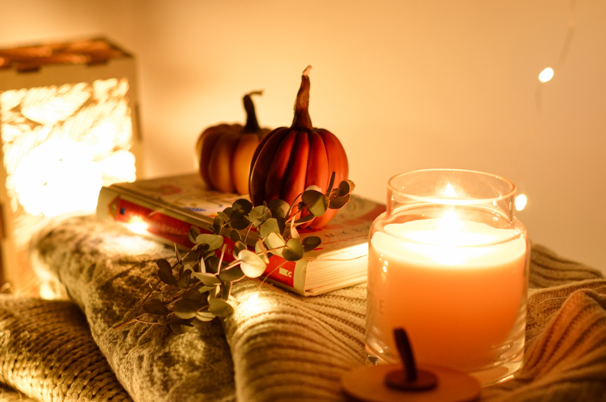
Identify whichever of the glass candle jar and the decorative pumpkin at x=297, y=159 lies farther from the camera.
That's the decorative pumpkin.
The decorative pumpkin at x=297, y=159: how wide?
Around 64 mm, I'd say.
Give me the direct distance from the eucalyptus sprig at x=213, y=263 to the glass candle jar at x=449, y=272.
Around 147 mm.
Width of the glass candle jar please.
Looks like 109 mm.
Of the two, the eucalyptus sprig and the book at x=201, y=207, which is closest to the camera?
The eucalyptus sprig is nearer the lens.
